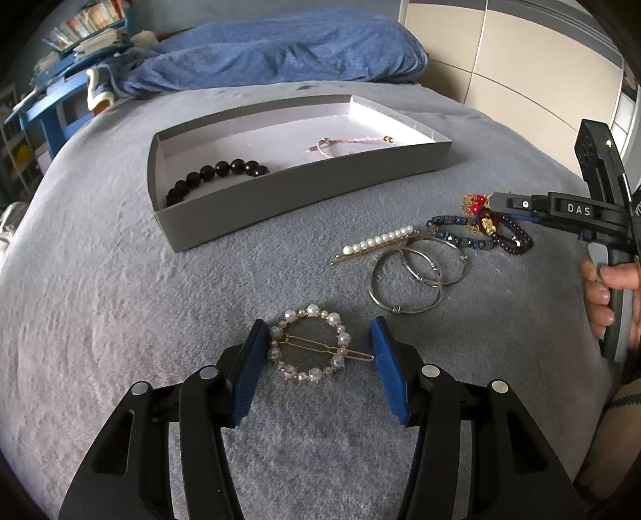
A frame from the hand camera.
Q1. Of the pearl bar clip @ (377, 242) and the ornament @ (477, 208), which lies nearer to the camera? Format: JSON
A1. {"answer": "pearl bar clip"}

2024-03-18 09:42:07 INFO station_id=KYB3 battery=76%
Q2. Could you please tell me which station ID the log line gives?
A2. KYB3

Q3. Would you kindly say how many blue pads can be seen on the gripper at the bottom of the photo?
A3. Two blue pads

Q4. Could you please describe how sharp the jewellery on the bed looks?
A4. Fairly sharp and clear

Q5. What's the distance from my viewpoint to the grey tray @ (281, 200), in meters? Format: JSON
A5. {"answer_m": 0.162}

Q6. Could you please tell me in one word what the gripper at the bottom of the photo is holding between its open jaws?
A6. Nothing

